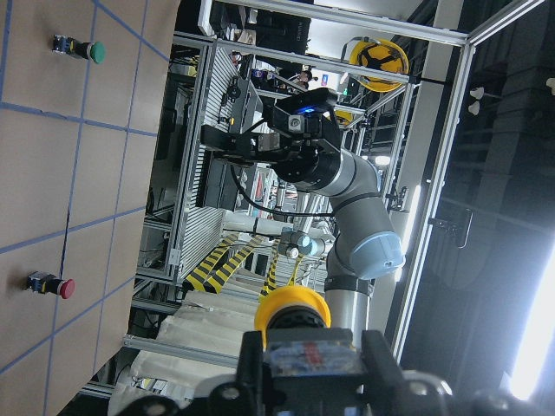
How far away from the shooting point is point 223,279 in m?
2.20

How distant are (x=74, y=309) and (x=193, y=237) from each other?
123.2cm

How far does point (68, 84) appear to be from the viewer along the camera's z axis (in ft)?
2.54

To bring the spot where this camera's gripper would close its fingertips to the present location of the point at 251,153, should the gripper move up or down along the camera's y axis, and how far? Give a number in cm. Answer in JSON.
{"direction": "up", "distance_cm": 11.9}

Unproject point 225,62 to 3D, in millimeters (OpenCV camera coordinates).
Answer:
(-291, -794, 2173)

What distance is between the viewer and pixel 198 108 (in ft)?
6.21

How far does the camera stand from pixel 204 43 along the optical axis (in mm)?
1910

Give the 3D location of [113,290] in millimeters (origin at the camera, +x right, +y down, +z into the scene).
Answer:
(-499, 243, 1205)

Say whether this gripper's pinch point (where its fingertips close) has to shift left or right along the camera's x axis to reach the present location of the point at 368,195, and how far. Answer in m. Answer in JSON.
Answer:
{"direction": "right", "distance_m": 0.112}

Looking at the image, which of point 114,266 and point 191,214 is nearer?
point 114,266

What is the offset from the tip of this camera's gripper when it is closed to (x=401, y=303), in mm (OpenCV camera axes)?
(397, 259, 1189)

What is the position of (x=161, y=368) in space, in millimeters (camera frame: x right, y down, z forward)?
(-640, 863, 2178)

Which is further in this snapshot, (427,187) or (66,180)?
(427,187)

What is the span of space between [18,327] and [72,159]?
34.6 cm

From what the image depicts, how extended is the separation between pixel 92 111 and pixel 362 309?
0.70m

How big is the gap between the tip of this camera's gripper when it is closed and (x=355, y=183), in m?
0.42

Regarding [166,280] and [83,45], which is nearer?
[83,45]

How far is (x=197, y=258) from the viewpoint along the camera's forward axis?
7.933ft

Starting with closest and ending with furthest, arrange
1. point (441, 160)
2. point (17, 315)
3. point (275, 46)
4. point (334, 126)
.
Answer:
point (334, 126) → point (17, 315) → point (441, 160) → point (275, 46)

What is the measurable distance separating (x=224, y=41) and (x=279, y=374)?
2.03 metres

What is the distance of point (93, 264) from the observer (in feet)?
3.40

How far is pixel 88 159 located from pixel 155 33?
17.76 inches

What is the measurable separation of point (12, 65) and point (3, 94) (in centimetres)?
4.8

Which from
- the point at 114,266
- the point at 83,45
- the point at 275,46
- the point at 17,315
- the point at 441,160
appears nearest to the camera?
the point at 83,45

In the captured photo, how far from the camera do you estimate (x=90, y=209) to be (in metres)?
0.96

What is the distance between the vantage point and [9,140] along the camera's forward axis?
0.65 meters

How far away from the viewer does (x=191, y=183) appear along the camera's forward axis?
6.342ft
